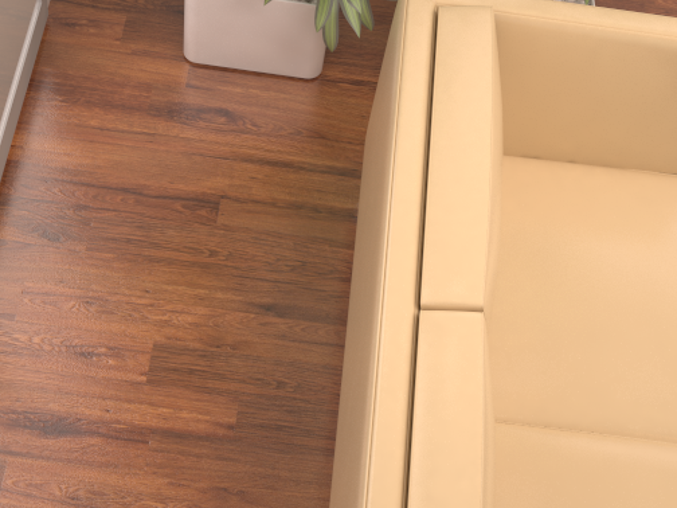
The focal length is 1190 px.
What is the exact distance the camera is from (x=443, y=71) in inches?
102

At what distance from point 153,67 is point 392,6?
2.64 ft

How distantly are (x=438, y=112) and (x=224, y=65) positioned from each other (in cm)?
124

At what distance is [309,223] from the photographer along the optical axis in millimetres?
3346

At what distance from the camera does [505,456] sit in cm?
258

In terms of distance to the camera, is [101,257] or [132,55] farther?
[132,55]

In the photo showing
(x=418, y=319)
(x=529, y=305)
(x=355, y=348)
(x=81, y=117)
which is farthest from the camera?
(x=81, y=117)

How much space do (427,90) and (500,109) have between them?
0.52ft

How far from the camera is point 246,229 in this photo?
3.31 m

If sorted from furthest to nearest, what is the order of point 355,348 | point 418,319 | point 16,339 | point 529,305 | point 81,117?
1. point 81,117
2. point 16,339
3. point 529,305
4. point 355,348
5. point 418,319

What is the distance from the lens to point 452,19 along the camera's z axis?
2688 millimetres

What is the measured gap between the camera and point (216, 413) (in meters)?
2.98

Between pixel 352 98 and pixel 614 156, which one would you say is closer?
pixel 614 156

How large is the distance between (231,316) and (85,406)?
1.52 ft

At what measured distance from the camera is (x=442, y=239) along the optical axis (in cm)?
235

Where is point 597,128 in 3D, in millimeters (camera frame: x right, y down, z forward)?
(630, -304, 2980)

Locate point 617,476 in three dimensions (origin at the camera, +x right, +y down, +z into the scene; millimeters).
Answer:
(598, 479, 2568)

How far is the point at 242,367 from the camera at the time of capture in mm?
3066

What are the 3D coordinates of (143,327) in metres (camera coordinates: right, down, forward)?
(-0.52, 0.19, 3.09)

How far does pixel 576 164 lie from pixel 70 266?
135 cm

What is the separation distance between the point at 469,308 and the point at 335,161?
4.23 feet

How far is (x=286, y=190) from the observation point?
340 centimetres

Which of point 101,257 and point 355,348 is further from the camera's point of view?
point 101,257
